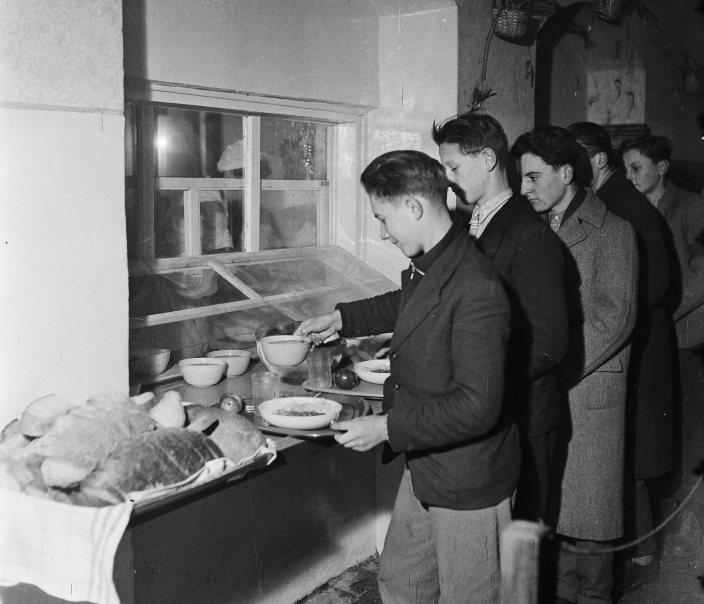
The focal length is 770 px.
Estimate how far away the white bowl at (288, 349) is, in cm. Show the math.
Opposite edges: (260, 343), (311, 343)
Real size ≈ 17.2 cm
Size in pixels = 311 - 260 = 51 px
Depth = focal length * real size / size in pixels = 770 * 17.2 / 51 = 259.7 cm
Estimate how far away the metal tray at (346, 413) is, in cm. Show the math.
Opposite edges: (262, 432), (367, 402)
Real size ≈ 31.0 cm
Size in pixels = sqrt((367 - 262)^2 + (432 - 402)^2) = 109 px
Depth = focal length * real size / size in pixels = 770 * 31.0 / 109 = 219.0 cm
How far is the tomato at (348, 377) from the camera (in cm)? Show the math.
Opposite edges: (333, 378), (360, 378)
Real size ≈ 8.9 cm
Size in pixels = 360 - 333 = 27 px
Depth = focal length * real size / size in pixels = 770 * 8.9 / 27 = 253.8 cm
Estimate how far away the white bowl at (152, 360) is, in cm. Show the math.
Opposite edges: (129, 355), (170, 355)
Real size ≈ 13.3 cm
Size in pixels = 170 - 129 = 41 px
Depth = focal length * real size / size in pixels = 770 * 13.3 / 41 = 249.8 cm
